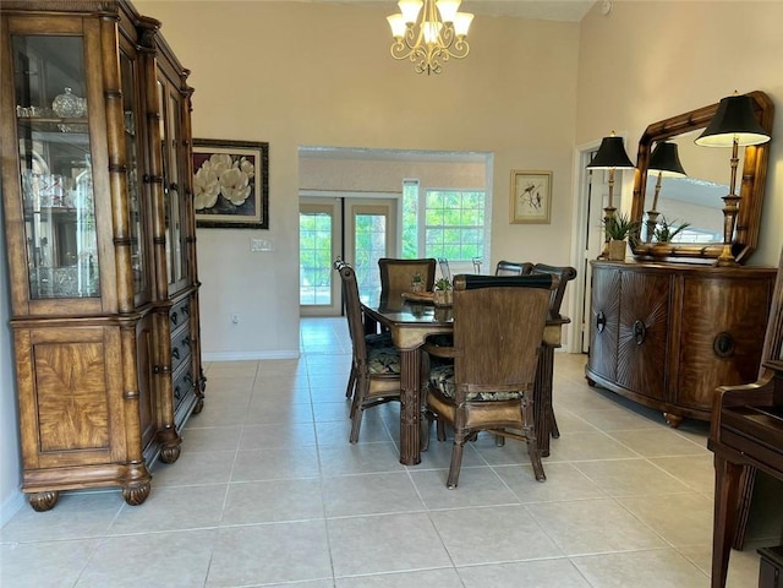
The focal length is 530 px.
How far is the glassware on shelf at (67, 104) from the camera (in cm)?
221.3
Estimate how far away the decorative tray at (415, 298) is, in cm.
361.4
